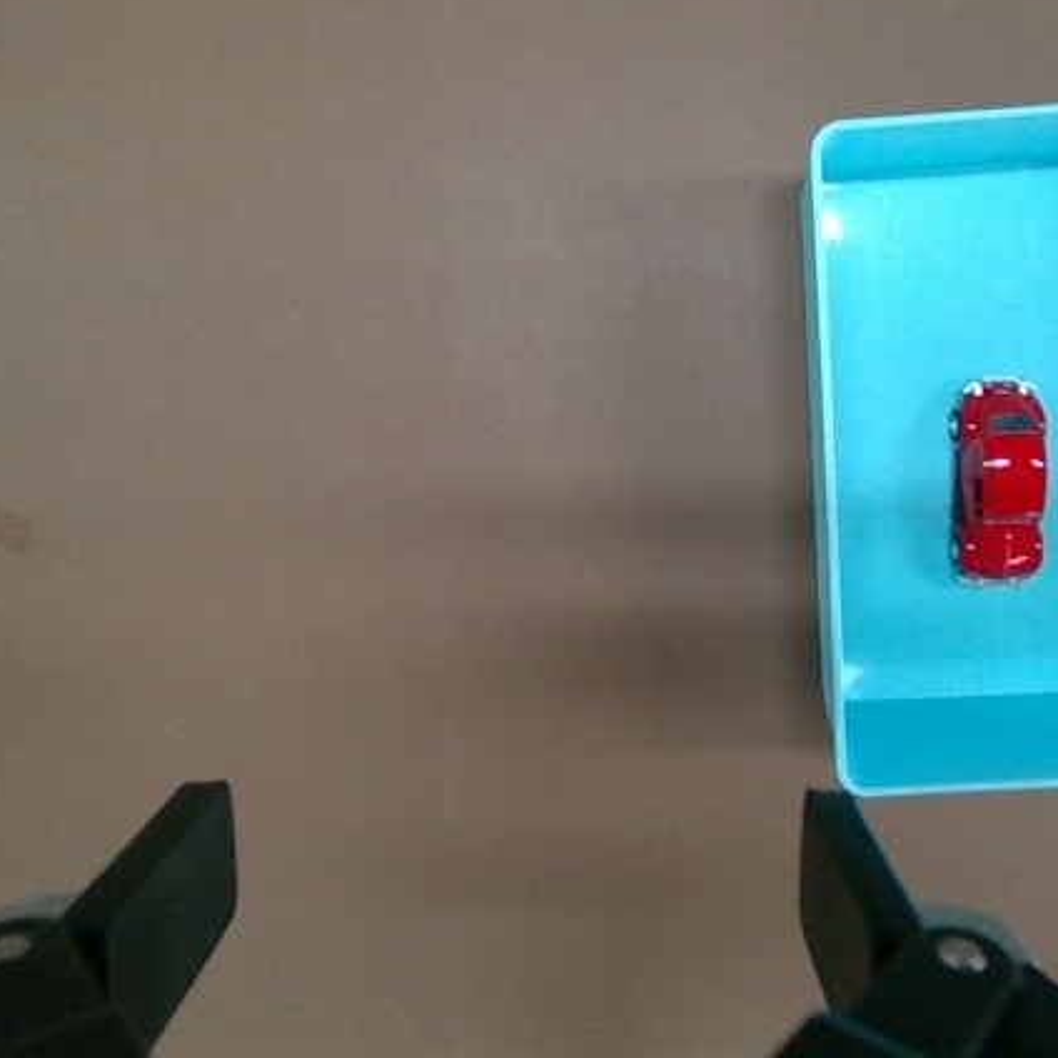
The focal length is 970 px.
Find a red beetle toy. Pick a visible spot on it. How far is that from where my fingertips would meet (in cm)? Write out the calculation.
Where the fingertips would meet: pixel (526, 814), depth ≈ 16.4 cm
Red beetle toy: pixel (996, 422), depth ≈ 50.9 cm
Ahead = object depth - fingertip depth = 50.9 - 16.4 = 34.5 cm
Right of the fingertips ≈ 22.6 cm
Down from the fingertips ≈ -8.1 cm
Straight-line distance = √(ahead² + right² + down²) = √(34.5² + 22.6² + (-8.1)²) = 42.0 cm
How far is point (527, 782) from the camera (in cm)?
58.5
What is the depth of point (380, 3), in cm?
53.9
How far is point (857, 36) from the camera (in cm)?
52.2
